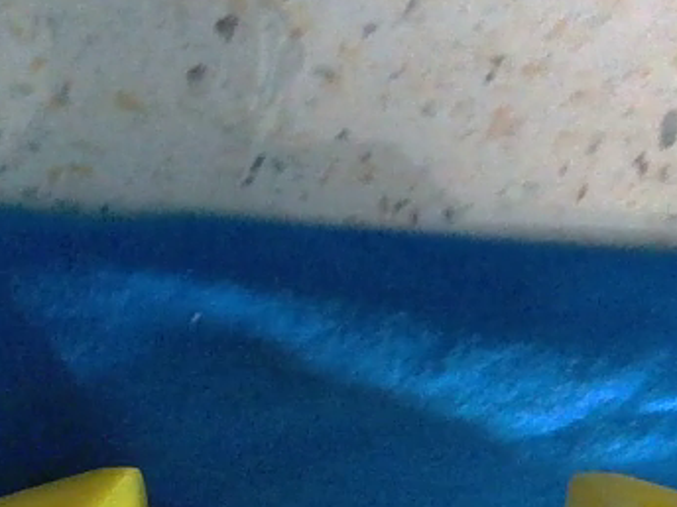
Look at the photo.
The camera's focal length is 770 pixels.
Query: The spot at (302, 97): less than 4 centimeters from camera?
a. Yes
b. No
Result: b. No
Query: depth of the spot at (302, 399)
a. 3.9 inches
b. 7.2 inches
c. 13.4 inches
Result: a. 3.9 inches
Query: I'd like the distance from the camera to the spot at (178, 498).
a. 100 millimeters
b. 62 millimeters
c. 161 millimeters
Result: a. 100 millimeters
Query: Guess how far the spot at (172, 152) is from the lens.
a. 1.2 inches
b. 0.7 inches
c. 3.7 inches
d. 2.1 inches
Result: c. 3.7 inches
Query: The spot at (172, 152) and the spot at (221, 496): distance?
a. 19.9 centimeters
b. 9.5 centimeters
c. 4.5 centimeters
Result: c. 4.5 centimeters
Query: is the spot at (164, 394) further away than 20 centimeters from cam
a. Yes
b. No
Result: b. No
